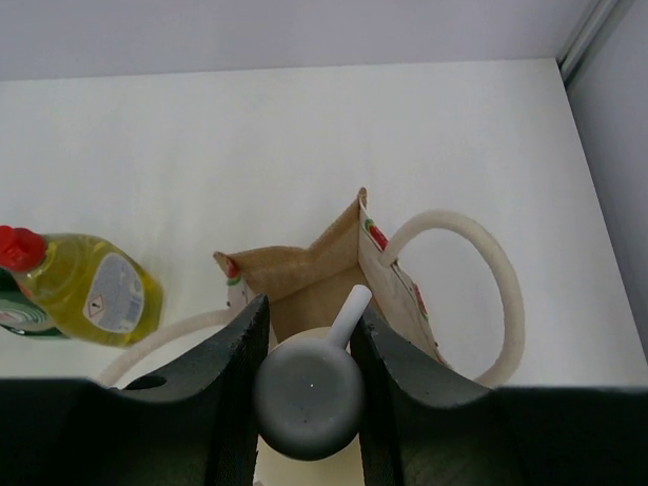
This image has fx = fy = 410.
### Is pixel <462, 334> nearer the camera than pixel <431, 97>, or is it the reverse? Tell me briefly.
Pixel <462, 334>, by the look of it.

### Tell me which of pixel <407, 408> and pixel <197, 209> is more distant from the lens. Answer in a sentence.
My answer is pixel <197, 209>.

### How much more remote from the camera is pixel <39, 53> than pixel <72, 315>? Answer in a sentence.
The gap is 22.8 cm.

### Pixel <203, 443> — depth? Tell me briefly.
Depth: 6.3 cm.

